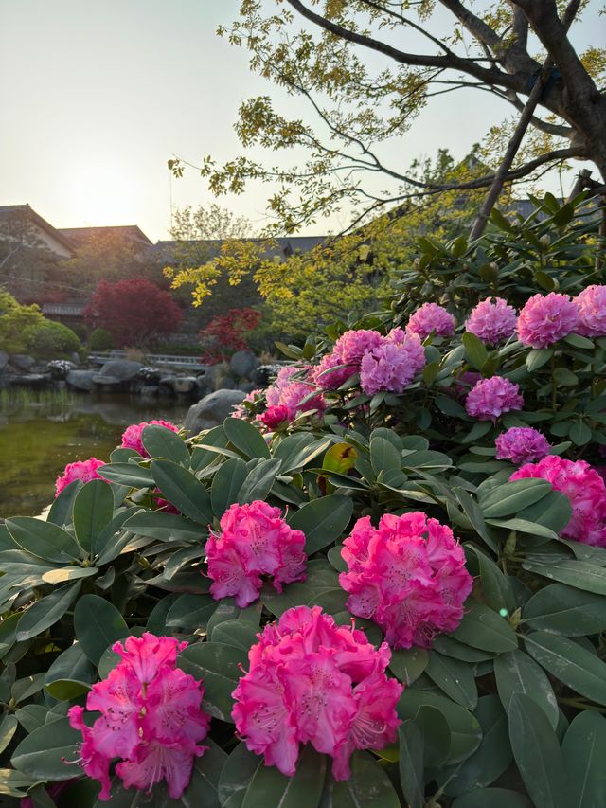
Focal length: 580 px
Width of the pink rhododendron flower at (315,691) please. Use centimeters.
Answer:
~15.1 cm
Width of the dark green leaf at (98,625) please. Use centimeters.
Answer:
~5.5 cm
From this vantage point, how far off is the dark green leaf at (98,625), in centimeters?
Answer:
~63.0 cm
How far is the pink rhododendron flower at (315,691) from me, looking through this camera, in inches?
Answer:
~21.4 in
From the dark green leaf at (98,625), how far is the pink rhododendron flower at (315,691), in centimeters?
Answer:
~25.2 cm
